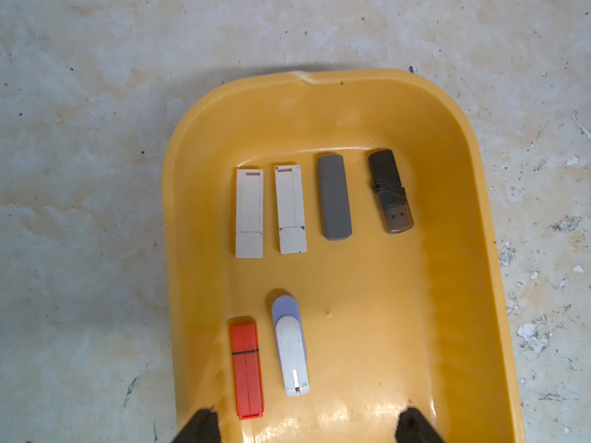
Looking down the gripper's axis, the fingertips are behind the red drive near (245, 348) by 0.096 m.
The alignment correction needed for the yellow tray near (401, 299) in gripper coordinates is 0.059 m to the right and 0.050 m down.
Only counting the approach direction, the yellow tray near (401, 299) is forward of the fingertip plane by 0.122 m.
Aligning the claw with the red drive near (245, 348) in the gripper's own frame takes 0.045 m to the left and 0.066 m down.
